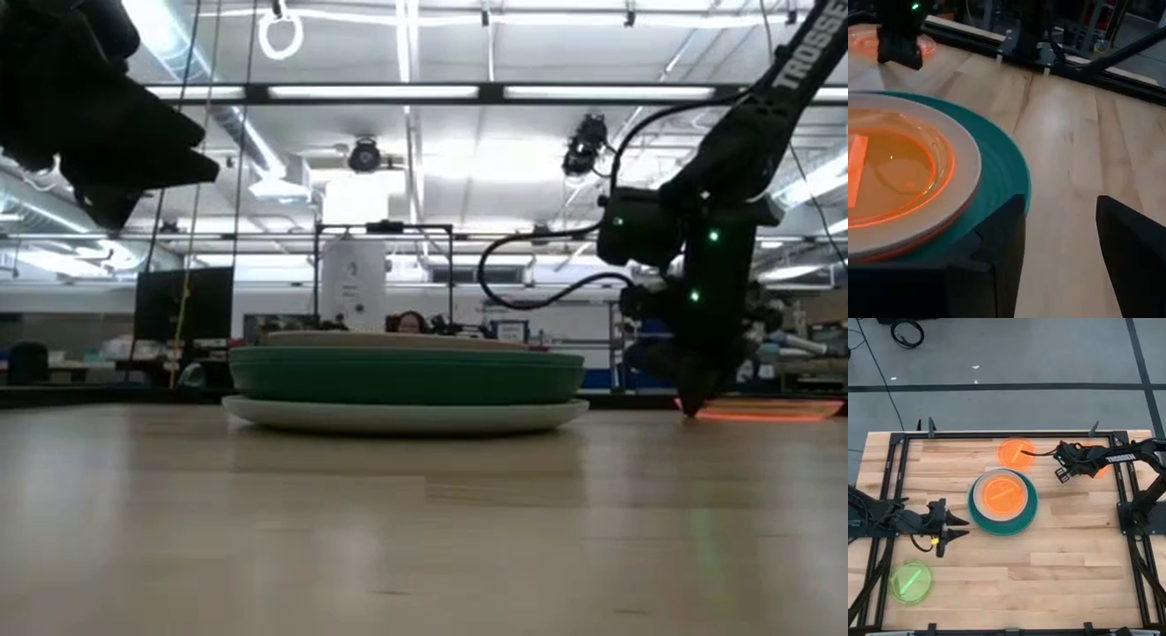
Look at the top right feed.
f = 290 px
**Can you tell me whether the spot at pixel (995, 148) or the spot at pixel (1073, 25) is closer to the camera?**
spot at pixel (995, 148)

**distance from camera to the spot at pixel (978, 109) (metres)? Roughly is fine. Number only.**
0.46

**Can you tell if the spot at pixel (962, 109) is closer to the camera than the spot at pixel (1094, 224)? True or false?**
false

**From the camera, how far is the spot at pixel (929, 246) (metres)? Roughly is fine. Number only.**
0.23

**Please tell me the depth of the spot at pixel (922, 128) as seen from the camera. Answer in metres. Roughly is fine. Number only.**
0.30

